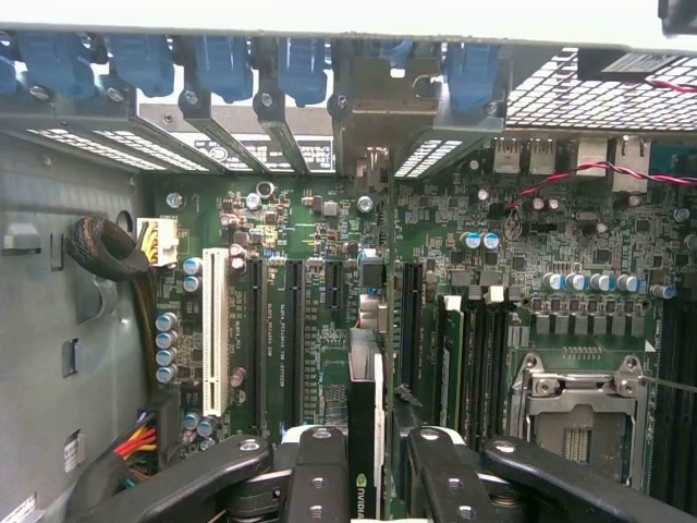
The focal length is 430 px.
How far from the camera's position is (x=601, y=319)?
228 mm

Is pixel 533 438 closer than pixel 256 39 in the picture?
No

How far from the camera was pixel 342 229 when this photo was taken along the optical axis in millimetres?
227

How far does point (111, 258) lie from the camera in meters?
0.167

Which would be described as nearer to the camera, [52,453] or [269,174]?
[52,453]

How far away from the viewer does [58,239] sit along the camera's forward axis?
0.160m

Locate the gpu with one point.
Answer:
(366,376)

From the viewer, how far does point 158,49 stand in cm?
10.3

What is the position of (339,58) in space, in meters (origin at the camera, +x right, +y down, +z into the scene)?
(-0.002, -0.054, 0.110)

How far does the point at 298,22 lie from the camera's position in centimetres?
7.5

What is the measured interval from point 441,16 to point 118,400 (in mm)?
212

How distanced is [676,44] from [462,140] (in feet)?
0.190

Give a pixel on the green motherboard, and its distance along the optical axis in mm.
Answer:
[543, 251], 229 mm

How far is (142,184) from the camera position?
22.1 cm

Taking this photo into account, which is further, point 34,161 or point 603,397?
point 603,397

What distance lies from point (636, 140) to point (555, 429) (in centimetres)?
15.4

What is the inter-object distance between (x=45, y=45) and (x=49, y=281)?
0.295ft

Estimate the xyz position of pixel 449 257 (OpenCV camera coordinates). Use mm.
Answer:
(54, -5, 228)

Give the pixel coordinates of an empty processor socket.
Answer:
(576, 420)

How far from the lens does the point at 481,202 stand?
225 millimetres
